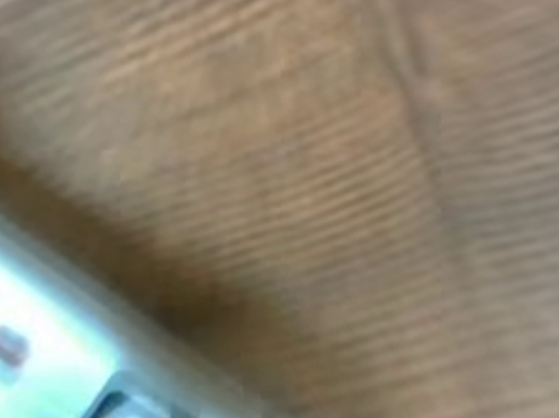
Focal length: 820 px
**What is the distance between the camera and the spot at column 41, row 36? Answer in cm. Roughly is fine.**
About 12 cm.

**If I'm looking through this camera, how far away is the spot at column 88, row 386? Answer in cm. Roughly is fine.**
Roughly 11 cm from the viewpoint.

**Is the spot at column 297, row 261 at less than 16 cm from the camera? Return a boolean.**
True

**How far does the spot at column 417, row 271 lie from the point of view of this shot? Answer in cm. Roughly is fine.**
I'd estimate 13 cm.

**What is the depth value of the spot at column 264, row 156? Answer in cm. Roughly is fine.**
13 cm or so.

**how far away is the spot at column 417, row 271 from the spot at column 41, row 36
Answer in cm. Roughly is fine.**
Looks like 7 cm.

